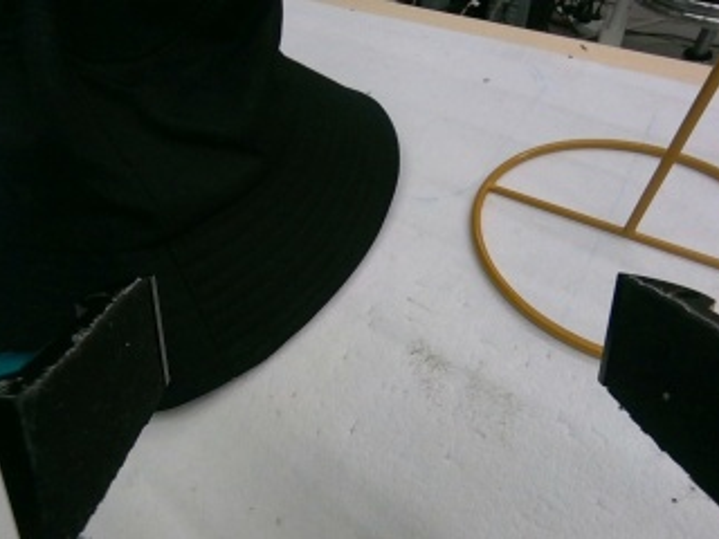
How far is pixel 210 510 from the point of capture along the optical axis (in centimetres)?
17.4

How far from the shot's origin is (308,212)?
0.246 meters

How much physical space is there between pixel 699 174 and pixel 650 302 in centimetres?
25.5

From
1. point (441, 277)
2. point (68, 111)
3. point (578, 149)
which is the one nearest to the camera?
point (68, 111)

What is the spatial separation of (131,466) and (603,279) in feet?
0.734

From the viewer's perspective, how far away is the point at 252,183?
0.762 ft

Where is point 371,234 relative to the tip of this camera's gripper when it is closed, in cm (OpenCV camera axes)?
(0.4, -2.5, 14.4)

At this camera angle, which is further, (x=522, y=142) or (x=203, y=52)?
(x=522, y=142)

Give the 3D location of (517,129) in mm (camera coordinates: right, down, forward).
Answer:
(101, -90, 320)

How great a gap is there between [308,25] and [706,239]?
0.351m

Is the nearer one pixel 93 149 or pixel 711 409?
pixel 711 409

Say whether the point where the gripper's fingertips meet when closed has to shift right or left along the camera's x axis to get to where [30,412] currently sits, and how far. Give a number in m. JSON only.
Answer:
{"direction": "left", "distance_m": 0.041}

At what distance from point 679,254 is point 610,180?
5.9 centimetres

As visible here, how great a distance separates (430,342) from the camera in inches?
8.60

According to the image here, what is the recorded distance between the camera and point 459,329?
0.223 m

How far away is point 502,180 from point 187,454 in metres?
0.218

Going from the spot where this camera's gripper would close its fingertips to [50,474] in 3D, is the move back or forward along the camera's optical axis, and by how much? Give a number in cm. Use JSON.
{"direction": "back", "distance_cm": 5.4}

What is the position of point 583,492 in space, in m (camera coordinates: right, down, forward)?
(0.079, 0.079, 0.177)

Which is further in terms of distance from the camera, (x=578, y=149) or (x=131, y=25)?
(x=578, y=149)

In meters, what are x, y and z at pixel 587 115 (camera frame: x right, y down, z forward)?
(0.149, -0.101, 0.328)

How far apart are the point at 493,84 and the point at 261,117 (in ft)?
0.668

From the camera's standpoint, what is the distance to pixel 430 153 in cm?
30.7

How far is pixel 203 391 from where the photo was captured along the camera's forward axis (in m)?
0.199

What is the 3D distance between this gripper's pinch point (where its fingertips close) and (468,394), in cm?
10.9

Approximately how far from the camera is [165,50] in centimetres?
19.3

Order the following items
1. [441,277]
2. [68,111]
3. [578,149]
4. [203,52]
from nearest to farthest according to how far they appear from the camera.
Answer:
1. [68,111]
2. [203,52]
3. [441,277]
4. [578,149]

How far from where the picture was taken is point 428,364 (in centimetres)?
21.1
